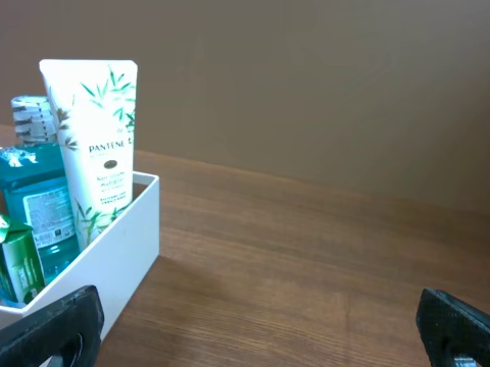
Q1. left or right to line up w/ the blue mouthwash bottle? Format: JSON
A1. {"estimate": "left"}

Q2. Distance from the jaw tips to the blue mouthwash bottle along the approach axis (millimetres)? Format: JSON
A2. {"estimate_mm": 183}

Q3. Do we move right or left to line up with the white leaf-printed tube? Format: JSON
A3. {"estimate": "left"}

